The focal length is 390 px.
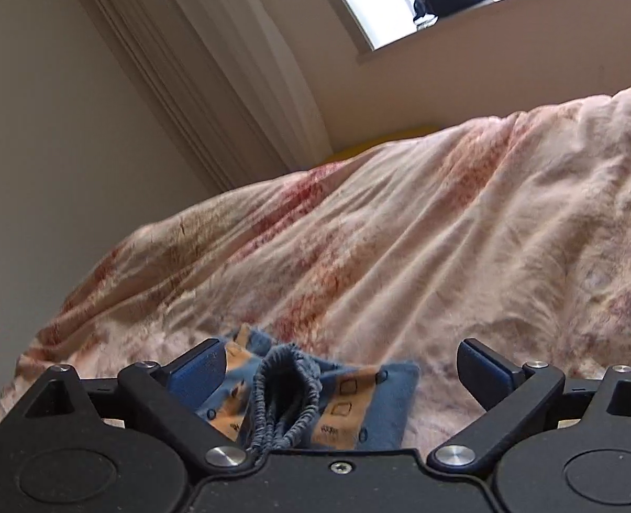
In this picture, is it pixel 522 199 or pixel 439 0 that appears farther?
pixel 439 0

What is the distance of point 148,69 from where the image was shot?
78.73 inches

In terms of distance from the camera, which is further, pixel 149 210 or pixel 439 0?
pixel 149 210

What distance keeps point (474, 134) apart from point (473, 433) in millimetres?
394

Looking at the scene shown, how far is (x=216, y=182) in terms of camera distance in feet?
7.915

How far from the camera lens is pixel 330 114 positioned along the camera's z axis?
182.3 cm

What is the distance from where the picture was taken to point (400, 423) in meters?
0.217

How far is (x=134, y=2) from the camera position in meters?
1.690

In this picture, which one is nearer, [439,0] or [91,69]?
[439,0]

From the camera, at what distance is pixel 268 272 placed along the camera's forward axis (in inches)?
17.55

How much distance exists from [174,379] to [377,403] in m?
0.158

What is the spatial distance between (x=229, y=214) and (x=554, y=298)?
0.511 m

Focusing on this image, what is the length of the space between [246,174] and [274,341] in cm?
202.3

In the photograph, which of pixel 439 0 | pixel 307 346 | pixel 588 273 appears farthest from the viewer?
pixel 439 0

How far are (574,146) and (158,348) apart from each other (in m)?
0.535

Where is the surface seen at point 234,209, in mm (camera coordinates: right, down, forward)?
(-132, -75, 627)

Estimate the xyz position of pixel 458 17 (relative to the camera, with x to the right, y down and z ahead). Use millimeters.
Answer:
(542, -928, 1238)

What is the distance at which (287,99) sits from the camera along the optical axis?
1735mm

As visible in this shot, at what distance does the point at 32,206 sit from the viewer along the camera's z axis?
1.680 meters

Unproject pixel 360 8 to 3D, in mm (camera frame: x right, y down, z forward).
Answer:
(182, -1101, 1487)

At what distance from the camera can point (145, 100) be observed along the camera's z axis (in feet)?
7.224

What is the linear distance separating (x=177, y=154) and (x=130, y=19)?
93.6 cm

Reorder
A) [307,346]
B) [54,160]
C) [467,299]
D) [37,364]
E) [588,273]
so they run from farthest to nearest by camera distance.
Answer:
[54,160]
[37,364]
[307,346]
[467,299]
[588,273]
